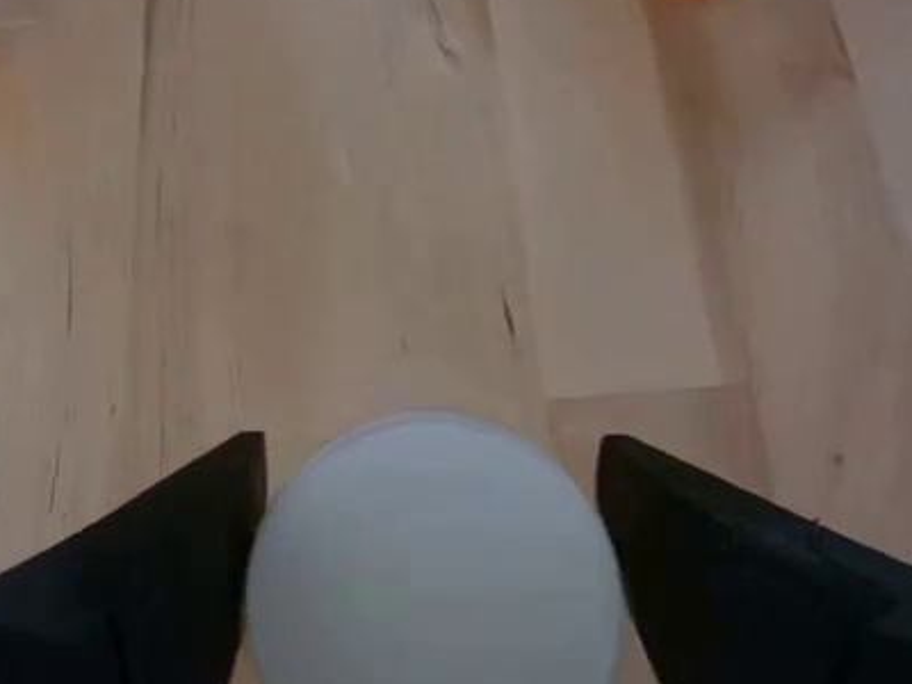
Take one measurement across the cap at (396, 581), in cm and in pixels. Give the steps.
Physical span ≈ 4.5 cm
Edges: (247, 581), (619, 581)
Span in the image = 619 − 247 = 372 px
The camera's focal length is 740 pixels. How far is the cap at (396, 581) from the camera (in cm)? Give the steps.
Distance from the camera = focal length × physical span / span in the image = 740 × 4.5 / 372 = 9.0 cm
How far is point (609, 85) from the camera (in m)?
0.190
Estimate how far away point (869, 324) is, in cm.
16.8
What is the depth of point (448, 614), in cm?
8.6
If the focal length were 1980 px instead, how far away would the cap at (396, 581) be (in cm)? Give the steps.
Distance from the camera = focal length × physical span / span in the image = 1980 × 4.5 / 372 = 24.0 cm
